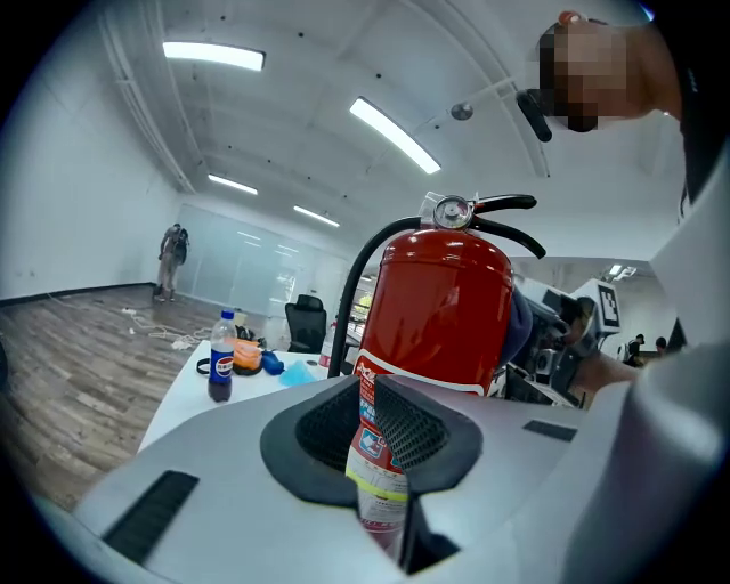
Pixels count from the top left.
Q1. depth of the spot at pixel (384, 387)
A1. I'd estimate 9.3cm.

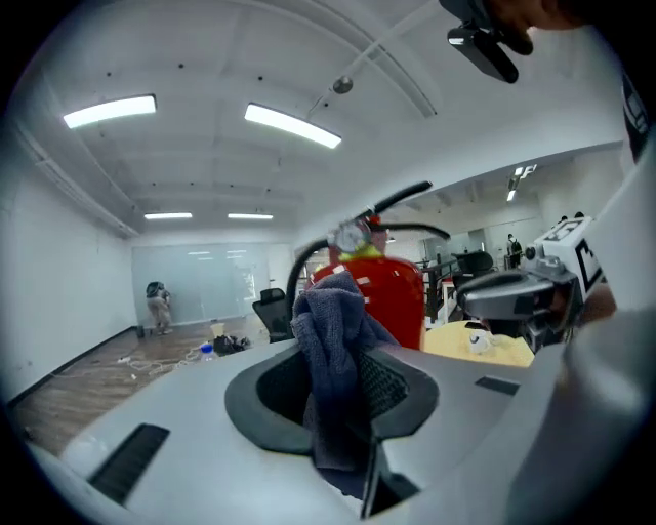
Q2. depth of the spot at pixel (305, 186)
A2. I'd estimate 415.1cm.

